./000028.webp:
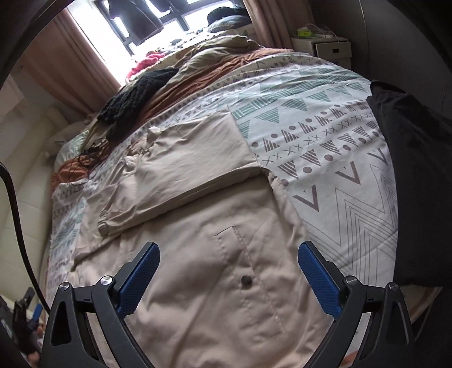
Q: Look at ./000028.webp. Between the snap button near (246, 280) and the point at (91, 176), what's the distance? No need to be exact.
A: Roughly 890 mm.
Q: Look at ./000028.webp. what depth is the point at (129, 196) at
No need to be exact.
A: It's roughly 389 mm from the lens.
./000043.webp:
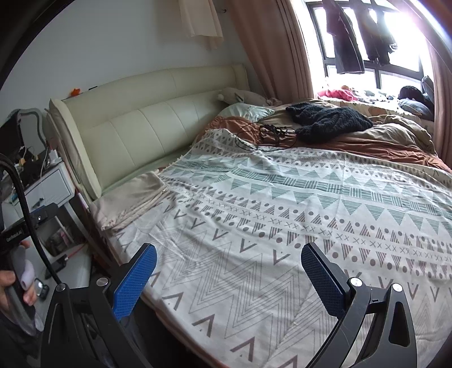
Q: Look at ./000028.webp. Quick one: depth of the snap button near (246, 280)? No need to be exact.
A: Approximately 195 mm.
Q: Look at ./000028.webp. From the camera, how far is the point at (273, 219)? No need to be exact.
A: About 229 mm.
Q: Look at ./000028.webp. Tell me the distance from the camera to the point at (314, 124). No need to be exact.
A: Roughly 310 mm.
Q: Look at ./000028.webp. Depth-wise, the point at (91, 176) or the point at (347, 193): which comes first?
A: The closer one is the point at (347, 193).
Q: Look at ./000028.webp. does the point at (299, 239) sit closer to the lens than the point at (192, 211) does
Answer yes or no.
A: Yes
